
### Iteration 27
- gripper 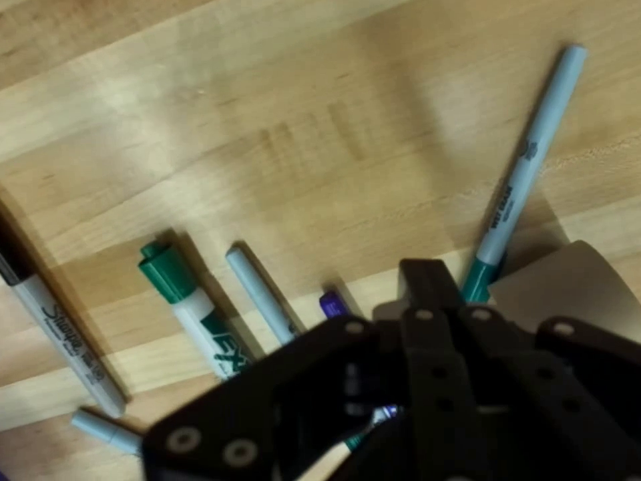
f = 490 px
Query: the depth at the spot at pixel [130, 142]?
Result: 21.9 cm

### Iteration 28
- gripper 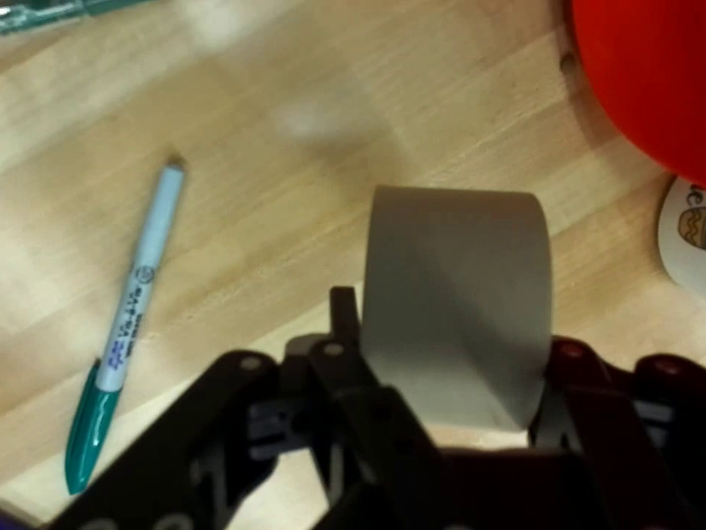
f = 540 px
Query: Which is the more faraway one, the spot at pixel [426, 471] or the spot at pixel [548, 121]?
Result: The spot at pixel [548, 121]
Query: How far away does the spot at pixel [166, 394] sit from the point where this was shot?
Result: 22.8 cm
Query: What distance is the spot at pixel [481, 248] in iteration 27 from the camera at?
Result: 21.4 cm
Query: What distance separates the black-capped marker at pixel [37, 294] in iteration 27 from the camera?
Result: 23.8 cm
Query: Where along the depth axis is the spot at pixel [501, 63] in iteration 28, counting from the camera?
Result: 21.8 cm
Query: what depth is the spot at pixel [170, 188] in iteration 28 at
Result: 19.5 cm
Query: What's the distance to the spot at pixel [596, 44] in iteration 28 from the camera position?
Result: 19.8 cm
